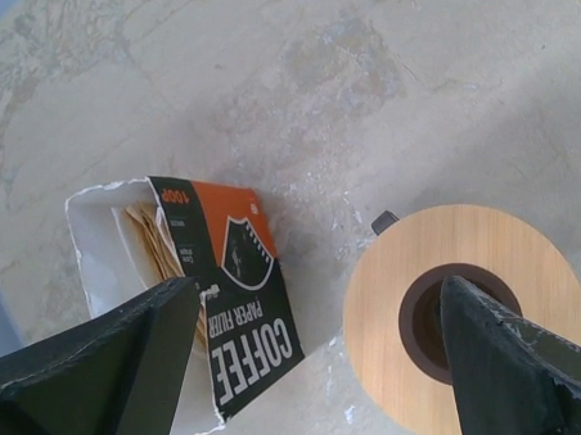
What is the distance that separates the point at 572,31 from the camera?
312 mm

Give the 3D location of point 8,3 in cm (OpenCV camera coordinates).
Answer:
(-26.1, -20.0, 48.5)

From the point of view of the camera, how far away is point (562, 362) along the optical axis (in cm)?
7.9

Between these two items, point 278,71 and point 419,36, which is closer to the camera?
point 419,36

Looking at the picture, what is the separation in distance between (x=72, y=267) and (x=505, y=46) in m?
0.387

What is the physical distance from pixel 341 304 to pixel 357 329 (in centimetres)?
10.1

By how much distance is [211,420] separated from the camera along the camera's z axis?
251 millimetres

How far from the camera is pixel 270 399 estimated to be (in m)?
0.378

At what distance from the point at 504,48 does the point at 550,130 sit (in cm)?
6.5

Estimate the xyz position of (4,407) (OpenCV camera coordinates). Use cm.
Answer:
(-3.6, 2.4, 6.8)

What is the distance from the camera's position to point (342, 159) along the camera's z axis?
365 millimetres

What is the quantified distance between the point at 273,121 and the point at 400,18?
0.121 metres

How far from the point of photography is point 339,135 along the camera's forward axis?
1.202 ft

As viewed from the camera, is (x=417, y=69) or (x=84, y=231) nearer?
(x=84, y=231)

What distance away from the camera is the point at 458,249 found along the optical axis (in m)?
0.244

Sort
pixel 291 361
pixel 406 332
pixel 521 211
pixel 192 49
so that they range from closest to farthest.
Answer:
1. pixel 406 332
2. pixel 521 211
3. pixel 291 361
4. pixel 192 49

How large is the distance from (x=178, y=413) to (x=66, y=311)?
22.1 centimetres

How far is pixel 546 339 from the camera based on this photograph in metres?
0.090

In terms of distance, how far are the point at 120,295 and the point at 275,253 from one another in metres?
0.123

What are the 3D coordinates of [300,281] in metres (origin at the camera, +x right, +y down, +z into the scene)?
(0.008, 0.047, 0.372)

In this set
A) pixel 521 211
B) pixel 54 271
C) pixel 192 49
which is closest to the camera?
pixel 521 211

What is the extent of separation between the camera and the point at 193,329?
14.9cm

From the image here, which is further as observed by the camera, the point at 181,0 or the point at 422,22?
the point at 181,0
